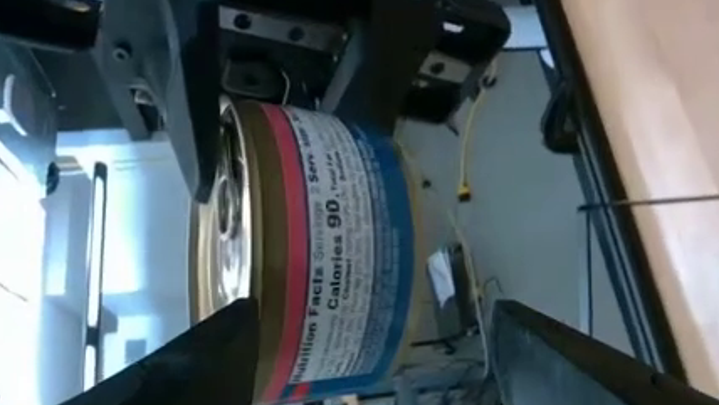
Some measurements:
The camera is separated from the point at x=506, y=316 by 3.9 in.
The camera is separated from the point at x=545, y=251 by 102.3 in.
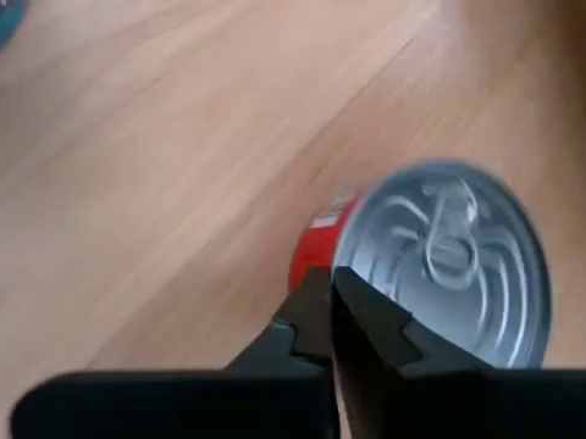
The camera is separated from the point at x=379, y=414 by 2.6 in.
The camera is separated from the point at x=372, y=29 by 5.8 in.
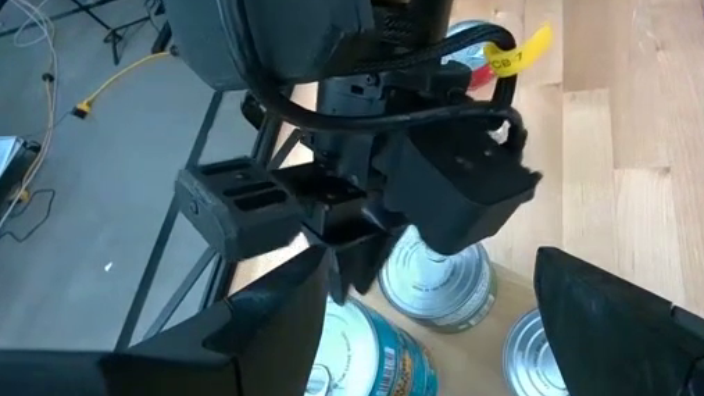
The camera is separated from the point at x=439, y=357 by 14.6 in.
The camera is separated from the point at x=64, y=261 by 95.4 in.
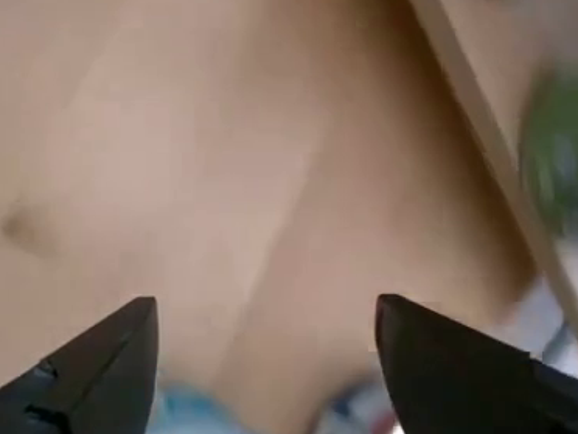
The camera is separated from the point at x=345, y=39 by 8.7 in.
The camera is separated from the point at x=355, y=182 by 8.9 in.
